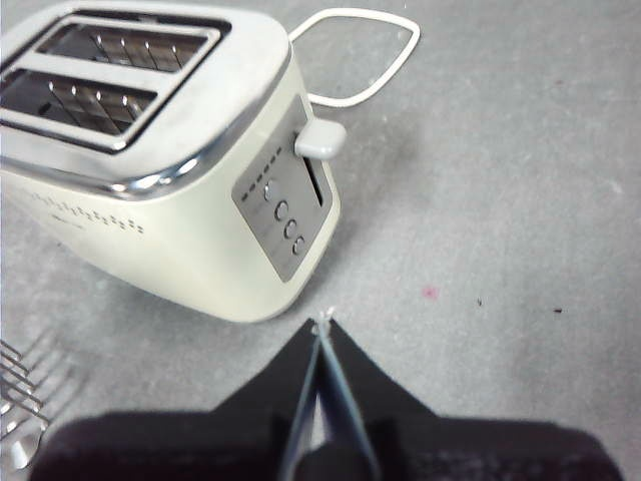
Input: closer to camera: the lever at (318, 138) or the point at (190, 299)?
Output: The lever at (318, 138).
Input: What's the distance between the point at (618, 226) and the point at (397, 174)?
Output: Approximately 18.4 cm.
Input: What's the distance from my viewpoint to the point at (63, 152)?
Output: Approximately 24.8 cm.
